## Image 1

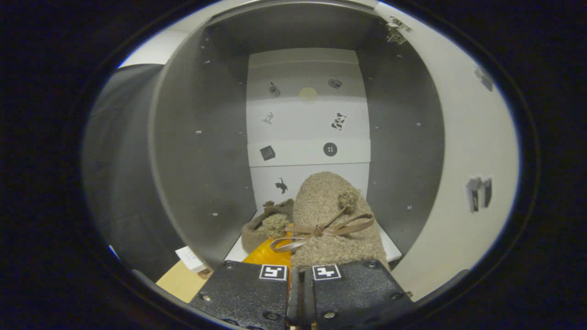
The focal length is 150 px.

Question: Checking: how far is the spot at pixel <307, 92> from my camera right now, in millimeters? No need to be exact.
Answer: about 373 mm

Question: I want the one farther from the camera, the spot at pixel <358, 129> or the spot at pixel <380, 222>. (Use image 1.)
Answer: the spot at pixel <358, 129>

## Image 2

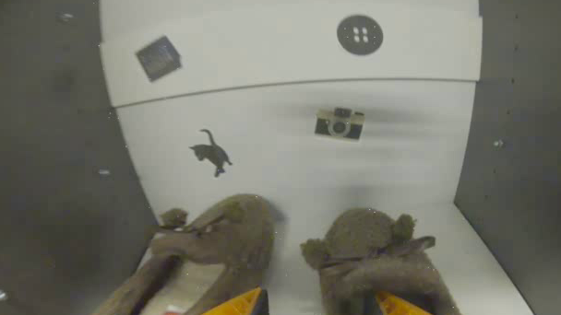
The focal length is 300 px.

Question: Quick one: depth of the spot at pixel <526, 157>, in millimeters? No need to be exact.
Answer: about 179 mm

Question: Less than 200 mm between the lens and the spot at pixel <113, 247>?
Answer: nope

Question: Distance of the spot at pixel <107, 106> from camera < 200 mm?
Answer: nope

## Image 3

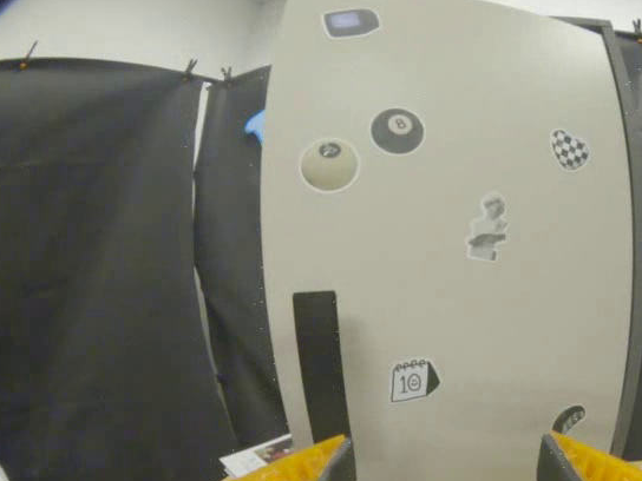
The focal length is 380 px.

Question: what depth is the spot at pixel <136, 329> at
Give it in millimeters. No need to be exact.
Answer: about 964 mm

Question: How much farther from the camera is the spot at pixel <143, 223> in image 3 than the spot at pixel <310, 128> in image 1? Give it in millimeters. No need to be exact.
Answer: 648 mm

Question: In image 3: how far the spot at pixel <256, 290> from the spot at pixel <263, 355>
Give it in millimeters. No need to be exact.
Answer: about 217 mm

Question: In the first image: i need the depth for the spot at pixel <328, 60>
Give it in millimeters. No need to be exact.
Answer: about 339 mm

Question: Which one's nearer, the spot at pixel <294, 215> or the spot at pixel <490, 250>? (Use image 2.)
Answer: the spot at pixel <490, 250>

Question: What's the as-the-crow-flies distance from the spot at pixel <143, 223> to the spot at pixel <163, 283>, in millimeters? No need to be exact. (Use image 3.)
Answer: about 209 mm

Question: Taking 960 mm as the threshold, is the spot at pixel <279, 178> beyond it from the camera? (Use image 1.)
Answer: nope

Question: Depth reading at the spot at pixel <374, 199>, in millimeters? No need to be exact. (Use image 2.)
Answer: about 309 mm

